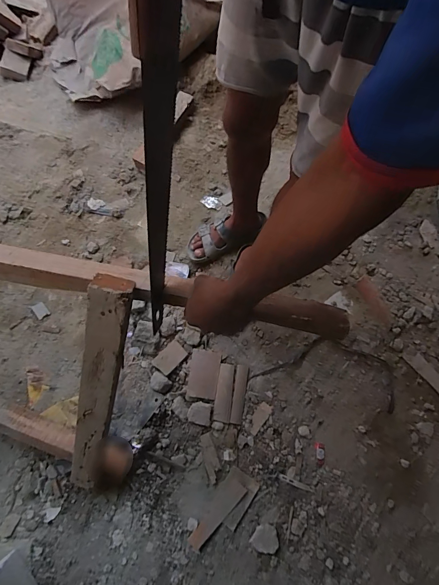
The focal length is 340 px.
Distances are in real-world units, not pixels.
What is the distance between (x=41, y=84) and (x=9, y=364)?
3.593ft

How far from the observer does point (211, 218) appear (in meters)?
1.116

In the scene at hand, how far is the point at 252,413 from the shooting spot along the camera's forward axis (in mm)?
918

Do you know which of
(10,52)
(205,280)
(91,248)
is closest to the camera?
(205,280)

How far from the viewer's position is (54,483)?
2.736ft

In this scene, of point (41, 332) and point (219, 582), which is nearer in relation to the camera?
point (219, 582)

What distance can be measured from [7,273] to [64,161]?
2.509ft

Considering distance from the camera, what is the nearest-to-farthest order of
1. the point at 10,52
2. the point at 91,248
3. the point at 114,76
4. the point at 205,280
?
the point at 205,280
the point at 91,248
the point at 114,76
the point at 10,52

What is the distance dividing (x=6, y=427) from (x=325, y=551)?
80.1 centimetres

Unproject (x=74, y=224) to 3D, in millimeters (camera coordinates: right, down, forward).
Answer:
(-460, -216, 1097)

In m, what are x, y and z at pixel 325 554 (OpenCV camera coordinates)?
(0.251, 0.624, 0.819)

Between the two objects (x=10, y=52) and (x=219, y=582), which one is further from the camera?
(x=10, y=52)

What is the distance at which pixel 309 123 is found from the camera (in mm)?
558

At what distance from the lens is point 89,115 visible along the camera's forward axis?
4.071 ft

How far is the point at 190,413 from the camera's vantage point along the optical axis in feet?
2.977

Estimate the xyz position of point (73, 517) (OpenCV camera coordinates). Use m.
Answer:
(-0.346, 0.533, 0.818)

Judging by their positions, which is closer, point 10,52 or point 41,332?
point 41,332

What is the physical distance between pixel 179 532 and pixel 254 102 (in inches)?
37.31

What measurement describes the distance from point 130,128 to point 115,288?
3.192 ft

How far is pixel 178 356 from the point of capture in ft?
3.129

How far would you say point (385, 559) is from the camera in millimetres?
819

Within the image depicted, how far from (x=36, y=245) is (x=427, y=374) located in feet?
3.956

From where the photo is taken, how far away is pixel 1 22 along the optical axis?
135.9 cm
